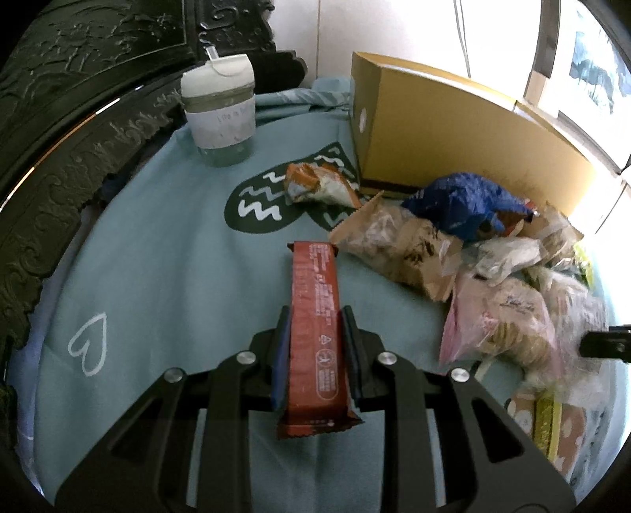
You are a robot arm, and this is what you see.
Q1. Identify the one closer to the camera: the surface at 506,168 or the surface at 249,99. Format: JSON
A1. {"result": "surface at 506,168"}

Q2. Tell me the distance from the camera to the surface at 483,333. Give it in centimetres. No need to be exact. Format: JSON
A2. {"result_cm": 11}

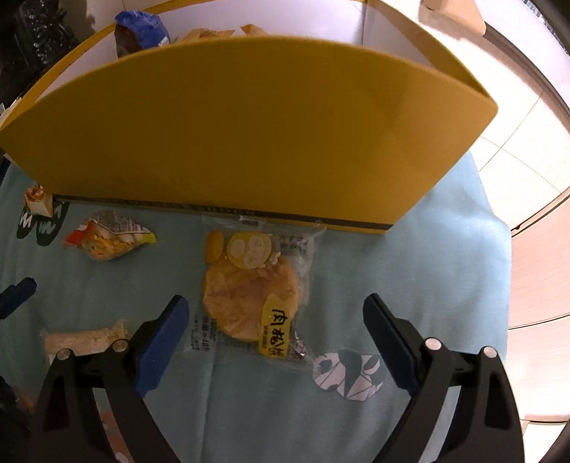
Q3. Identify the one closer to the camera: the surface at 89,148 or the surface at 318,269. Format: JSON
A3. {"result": "surface at 89,148"}

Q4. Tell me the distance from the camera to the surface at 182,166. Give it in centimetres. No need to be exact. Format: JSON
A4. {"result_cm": 10}

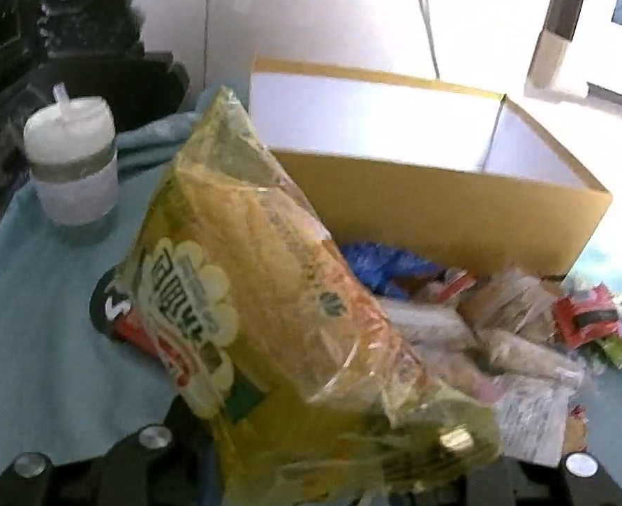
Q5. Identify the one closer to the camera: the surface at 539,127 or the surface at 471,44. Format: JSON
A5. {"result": "surface at 539,127"}

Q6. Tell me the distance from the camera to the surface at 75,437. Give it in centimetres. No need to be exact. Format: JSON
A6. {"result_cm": 22}

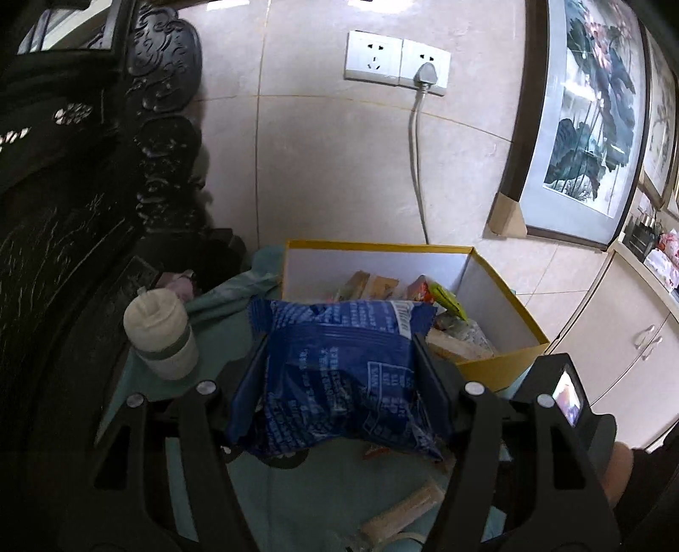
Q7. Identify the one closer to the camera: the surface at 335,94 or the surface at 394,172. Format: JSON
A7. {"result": "surface at 335,94"}

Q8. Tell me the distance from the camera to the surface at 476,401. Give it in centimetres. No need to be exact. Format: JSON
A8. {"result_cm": 6}

